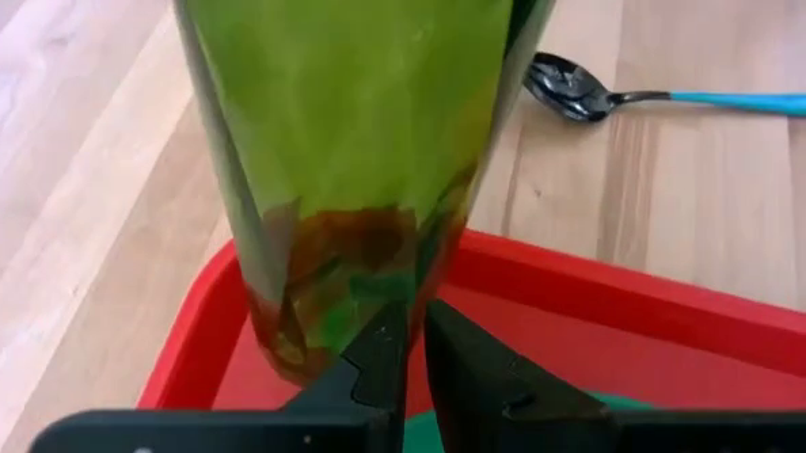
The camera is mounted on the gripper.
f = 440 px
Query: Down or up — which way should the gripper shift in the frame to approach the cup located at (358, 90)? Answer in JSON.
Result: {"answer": "up"}
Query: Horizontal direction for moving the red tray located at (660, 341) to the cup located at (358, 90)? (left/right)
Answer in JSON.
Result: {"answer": "left"}
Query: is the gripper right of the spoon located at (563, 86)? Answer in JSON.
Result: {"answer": false}
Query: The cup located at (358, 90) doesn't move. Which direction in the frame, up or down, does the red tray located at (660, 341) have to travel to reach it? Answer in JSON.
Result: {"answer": "up"}
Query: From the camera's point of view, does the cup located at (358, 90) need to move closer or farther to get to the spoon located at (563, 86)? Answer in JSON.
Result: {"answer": "farther"}
